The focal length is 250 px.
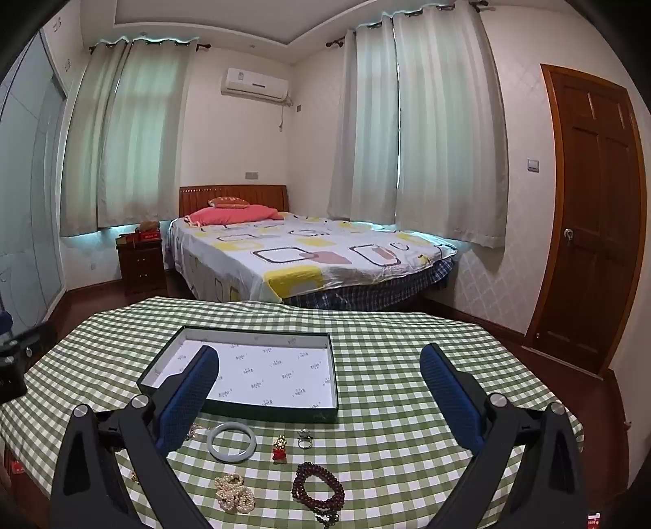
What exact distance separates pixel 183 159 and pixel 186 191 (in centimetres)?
38.3

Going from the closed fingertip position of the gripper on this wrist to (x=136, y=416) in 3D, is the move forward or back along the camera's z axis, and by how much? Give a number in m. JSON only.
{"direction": "back", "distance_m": 0.074}

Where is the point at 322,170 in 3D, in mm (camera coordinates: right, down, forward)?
(64, -1203, 2582)

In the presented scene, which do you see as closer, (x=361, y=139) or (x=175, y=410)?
(x=175, y=410)

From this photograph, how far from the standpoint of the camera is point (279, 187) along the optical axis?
10.005ft

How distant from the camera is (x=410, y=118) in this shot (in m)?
1.575

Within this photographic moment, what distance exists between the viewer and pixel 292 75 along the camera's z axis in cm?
258.0

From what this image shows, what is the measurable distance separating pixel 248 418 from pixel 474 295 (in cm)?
177.5

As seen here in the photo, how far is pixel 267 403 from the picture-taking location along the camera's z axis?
14.17 inches

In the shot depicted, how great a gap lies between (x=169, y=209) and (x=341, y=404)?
254.8 centimetres

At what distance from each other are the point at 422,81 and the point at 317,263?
1.817m

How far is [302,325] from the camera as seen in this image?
609 mm

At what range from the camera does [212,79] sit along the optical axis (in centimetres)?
202.3

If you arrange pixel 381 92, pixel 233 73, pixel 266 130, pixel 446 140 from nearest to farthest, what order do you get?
pixel 446 140 < pixel 381 92 < pixel 233 73 < pixel 266 130

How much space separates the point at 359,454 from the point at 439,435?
0.423 feet

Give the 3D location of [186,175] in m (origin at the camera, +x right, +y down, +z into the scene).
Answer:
(-1.421, -1.136, 2.283)

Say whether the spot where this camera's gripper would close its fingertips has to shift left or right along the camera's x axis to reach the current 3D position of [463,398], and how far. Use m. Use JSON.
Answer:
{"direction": "right", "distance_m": 0.052}

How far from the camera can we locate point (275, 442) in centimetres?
28.9

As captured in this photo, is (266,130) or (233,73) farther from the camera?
(266,130)

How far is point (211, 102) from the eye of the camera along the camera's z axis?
7.050ft

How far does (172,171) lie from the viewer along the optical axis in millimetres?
2065

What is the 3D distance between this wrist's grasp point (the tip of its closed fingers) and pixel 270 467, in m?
0.243

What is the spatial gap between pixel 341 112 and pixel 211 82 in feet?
5.322

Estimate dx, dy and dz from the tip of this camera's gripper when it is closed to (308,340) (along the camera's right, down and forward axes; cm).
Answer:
(-1.9, 9.2, 39.0)

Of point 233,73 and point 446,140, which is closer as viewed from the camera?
point 446,140

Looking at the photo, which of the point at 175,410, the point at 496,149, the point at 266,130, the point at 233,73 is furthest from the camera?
the point at 266,130

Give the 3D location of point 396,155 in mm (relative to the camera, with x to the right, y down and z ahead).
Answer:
(659, -1027, 1816)
